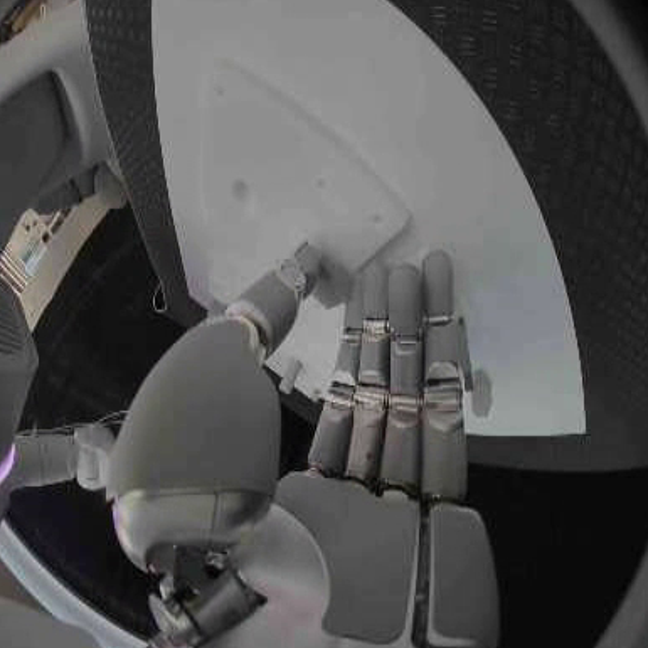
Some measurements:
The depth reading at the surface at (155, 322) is 1.07 metres.
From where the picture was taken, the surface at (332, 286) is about 0.15 metres away.
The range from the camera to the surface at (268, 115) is 0.09 metres.
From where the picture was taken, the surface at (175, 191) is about 0.15 metres away.
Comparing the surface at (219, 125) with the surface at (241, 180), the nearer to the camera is the surface at (219, 125).
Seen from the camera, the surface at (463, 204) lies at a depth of 0.09 metres.
